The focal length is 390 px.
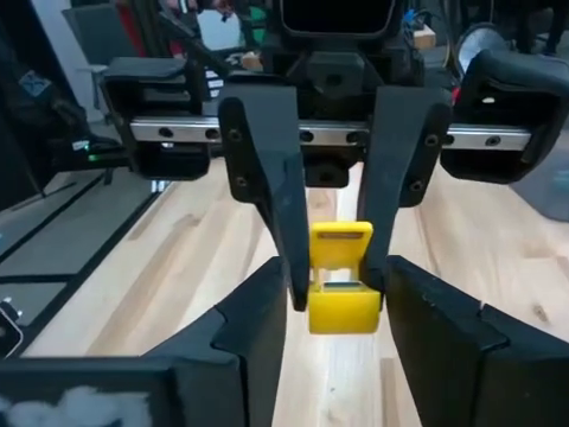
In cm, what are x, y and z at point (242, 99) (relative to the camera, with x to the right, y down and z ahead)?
(-1.5, -4.1, 13.9)

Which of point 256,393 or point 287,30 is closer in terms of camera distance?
point 256,393

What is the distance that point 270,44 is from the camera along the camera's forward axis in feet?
0.51

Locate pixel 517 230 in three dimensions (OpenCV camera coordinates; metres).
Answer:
(0.240, 0.018, 0.383)

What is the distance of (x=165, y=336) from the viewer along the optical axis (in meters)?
0.35

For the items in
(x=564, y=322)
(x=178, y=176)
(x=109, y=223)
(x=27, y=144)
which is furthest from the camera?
(x=27, y=144)

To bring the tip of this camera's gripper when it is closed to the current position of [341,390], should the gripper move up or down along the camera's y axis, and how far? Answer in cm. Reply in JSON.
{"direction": "down", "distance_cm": 10.7}

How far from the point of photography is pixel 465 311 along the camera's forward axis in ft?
0.23

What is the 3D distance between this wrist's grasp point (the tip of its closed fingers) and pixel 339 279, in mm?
2

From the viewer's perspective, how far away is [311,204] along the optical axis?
1.653 feet

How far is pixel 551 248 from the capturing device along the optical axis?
1.150ft

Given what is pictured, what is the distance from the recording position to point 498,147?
0.16 metres

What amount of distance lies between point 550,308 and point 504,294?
0.04 meters

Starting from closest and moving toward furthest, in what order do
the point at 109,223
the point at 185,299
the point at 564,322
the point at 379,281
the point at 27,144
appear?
1. the point at 379,281
2. the point at 564,322
3. the point at 185,299
4. the point at 109,223
5. the point at 27,144

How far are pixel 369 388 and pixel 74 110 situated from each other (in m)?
0.71

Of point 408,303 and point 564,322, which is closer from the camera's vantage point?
point 408,303

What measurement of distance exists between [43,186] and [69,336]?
3385 millimetres

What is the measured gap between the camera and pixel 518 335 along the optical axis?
0.06m

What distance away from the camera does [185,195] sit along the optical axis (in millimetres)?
592

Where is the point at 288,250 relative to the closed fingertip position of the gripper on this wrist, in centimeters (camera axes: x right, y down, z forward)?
(-1.5, -0.8, 0.4)

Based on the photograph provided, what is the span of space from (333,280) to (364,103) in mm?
84

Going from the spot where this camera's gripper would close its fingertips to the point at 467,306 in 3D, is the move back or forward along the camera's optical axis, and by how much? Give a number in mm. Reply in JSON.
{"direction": "back", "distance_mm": 35}

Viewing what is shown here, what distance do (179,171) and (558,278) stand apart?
12.86 inches

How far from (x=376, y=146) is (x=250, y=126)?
4.4 cm

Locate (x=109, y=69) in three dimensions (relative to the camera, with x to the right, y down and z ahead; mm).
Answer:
(-70, -58, 159)

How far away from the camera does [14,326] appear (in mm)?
355
